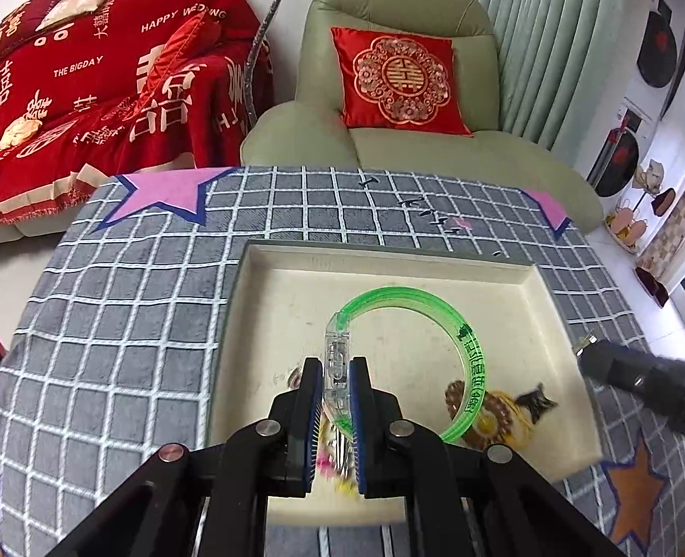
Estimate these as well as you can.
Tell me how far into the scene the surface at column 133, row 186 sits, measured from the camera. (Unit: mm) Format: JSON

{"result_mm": 357}

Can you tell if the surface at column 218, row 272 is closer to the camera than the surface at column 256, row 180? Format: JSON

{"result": true}

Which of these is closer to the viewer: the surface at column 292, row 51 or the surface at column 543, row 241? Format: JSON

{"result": "surface at column 543, row 241"}

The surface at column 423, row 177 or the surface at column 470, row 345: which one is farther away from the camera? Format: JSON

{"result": "surface at column 423, row 177"}

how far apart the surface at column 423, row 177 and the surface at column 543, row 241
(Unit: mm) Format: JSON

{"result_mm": 200}

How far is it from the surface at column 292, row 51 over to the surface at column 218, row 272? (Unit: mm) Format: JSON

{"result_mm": 1351}

